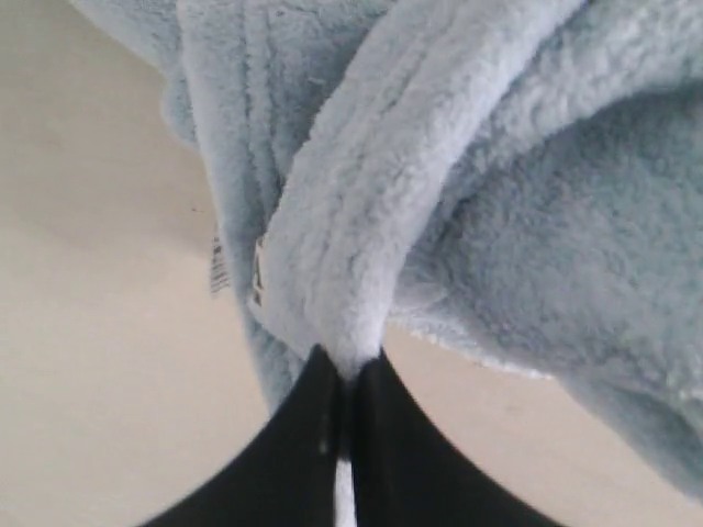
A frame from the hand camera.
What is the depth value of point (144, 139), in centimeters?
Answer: 21.0 centimeters.
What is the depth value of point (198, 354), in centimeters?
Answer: 21.4 centimeters.
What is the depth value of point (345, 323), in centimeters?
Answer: 10.5 centimeters.
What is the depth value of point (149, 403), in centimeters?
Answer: 21.9 centimeters.
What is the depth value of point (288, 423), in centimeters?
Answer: 8.4 centimeters.
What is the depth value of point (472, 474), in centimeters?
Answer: 7.1 centimeters.
